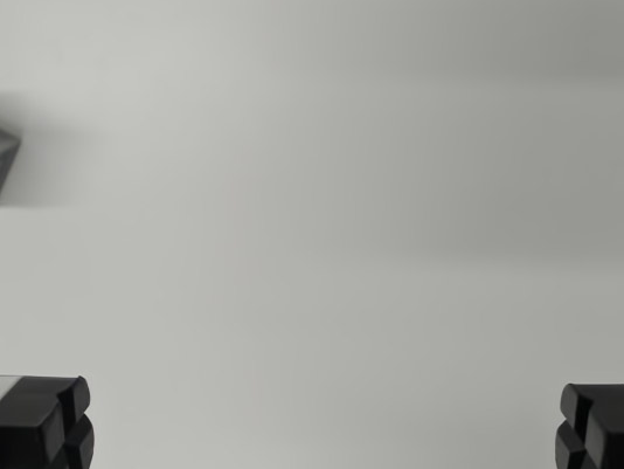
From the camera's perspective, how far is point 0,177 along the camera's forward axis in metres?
0.404

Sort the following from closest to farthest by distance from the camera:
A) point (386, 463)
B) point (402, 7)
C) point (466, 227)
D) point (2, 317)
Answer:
point (402, 7) < point (466, 227) < point (2, 317) < point (386, 463)

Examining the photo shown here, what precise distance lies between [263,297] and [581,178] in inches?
9.45

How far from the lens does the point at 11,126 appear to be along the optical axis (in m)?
0.402

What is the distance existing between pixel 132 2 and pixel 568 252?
0.337 metres

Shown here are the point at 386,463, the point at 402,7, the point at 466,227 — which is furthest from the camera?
the point at 386,463

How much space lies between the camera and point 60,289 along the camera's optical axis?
44.0 cm

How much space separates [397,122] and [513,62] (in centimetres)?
8.2

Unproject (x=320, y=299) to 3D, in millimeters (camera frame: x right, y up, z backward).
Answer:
(7, -49, -438)

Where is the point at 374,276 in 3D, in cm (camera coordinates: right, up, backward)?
(4.6, -3.1, -43.1)

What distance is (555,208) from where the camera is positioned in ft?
1.345

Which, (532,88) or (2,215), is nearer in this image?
(532,88)

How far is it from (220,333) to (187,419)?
0.082m

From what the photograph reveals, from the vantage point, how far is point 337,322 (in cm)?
44.4

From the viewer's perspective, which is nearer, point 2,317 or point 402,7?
point 402,7

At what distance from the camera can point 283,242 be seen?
0.424 metres

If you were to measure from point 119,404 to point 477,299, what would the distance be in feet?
0.946

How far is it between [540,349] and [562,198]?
0.392 ft

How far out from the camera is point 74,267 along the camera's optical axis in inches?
17.10

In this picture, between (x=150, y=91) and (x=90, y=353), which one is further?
(x=90, y=353)

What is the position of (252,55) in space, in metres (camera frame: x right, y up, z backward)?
(-0.038, 0.114, -0.383)

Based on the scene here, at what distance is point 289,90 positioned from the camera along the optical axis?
389 mm

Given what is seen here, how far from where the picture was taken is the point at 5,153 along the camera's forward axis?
1.298 ft
